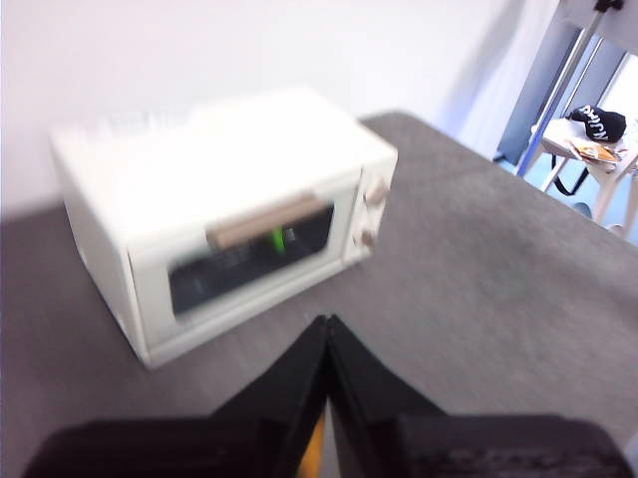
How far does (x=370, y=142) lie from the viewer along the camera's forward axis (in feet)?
1.969

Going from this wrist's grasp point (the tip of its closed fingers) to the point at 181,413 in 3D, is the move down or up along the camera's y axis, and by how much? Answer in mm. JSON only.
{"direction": "down", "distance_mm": 165}

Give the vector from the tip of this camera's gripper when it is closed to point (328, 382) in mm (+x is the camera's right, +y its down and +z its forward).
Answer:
(-1, 7, -8)

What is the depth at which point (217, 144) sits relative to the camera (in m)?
0.548

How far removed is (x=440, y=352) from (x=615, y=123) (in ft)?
5.896

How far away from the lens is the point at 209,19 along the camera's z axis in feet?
2.423

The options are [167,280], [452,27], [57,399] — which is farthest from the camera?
[452,27]

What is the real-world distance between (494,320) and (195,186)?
1.543 ft

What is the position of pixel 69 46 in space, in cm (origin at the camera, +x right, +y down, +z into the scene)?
(-35.7, -26.8, 63.0)

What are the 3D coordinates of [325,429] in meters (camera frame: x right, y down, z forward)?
(-0.001, 0.216, 0.515)

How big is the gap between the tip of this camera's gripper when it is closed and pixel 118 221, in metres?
0.361

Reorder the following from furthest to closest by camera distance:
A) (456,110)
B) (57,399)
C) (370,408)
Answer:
(456,110) → (57,399) → (370,408)

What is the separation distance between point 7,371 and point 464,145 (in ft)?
3.212

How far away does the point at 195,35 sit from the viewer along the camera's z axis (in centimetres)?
73.9

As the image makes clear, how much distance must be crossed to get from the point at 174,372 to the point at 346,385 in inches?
19.95

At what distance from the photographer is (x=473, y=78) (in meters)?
1.358

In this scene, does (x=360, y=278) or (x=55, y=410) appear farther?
(x=360, y=278)

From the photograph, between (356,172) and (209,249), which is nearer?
(209,249)

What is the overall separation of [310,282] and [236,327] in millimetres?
123

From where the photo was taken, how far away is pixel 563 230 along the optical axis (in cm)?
87.8

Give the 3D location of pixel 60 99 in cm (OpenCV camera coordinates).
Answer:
(-38.8, -20.5, 66.2)

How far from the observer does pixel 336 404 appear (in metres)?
0.108

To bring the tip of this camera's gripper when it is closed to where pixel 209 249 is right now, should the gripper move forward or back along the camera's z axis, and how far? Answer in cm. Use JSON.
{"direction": "forward", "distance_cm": 35.5}

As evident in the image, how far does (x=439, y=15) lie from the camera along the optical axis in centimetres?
110.2

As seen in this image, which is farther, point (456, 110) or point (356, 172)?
point (456, 110)

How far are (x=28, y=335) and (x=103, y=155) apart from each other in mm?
246

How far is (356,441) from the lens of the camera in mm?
82
